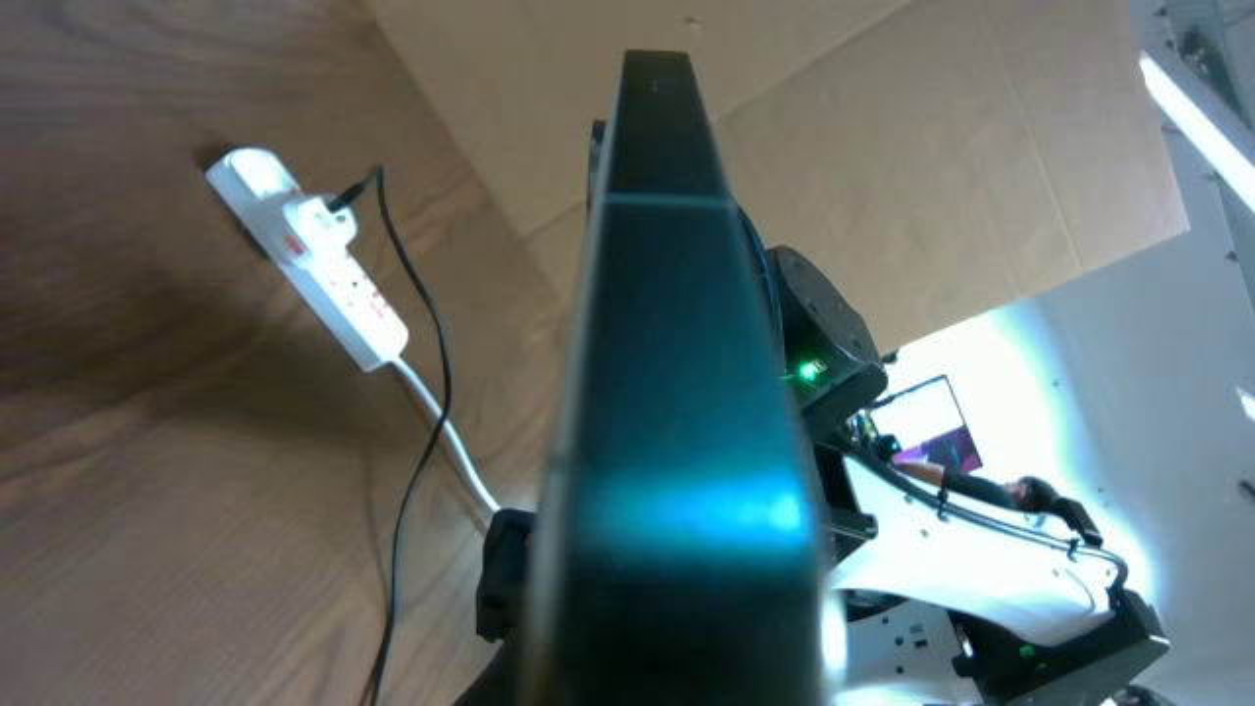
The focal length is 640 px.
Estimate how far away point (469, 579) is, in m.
0.56
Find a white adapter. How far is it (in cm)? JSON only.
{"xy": [302, 234], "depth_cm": 49.5}
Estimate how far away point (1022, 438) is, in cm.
350.5
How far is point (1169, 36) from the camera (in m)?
2.75
